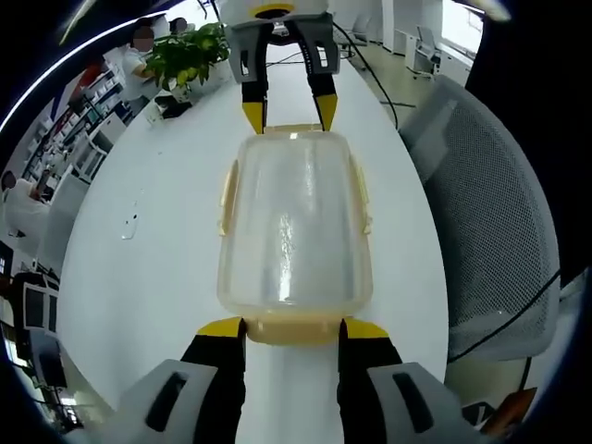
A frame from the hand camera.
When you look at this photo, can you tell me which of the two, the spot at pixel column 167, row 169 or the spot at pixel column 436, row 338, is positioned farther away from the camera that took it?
the spot at pixel column 167, row 169
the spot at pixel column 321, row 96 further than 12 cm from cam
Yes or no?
yes
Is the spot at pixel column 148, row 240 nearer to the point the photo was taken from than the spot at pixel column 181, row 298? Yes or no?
no
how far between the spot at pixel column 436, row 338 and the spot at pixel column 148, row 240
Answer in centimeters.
approximately 50.3 cm
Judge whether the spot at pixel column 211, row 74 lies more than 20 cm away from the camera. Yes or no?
yes
